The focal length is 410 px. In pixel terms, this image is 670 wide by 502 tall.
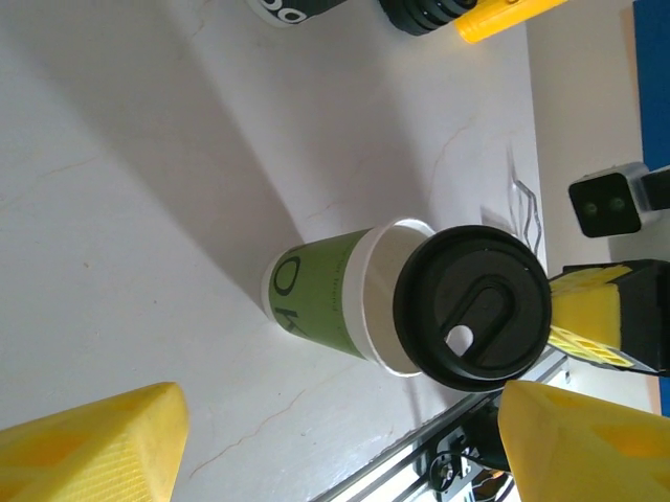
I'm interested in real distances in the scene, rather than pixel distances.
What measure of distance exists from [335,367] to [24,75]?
0.896ft

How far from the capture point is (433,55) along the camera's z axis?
1.485ft

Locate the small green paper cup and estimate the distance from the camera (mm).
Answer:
(326,298), 225 mm

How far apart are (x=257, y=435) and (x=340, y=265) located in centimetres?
14.7

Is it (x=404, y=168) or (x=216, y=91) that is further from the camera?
(x=404, y=168)

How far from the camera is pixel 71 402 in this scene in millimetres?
210

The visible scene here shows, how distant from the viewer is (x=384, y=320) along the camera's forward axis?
0.718ft

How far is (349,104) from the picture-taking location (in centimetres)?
35.9

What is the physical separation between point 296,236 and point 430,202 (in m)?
0.183

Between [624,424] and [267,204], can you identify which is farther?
[267,204]

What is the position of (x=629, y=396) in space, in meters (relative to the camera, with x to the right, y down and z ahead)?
(0.467, 0.233, 0.646)

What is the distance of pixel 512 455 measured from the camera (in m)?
0.088

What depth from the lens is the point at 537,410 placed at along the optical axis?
77mm

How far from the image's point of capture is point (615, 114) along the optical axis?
2.007 feet

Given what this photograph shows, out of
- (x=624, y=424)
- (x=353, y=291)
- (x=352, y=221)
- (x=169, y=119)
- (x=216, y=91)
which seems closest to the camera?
(x=624, y=424)

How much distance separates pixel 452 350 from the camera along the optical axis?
0.197 m

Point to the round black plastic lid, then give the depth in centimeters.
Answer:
(473, 307), 20.0 centimeters

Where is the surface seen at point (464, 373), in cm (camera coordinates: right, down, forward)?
(6.1, 5.9, 19.5)

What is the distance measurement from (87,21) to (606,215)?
331 millimetres
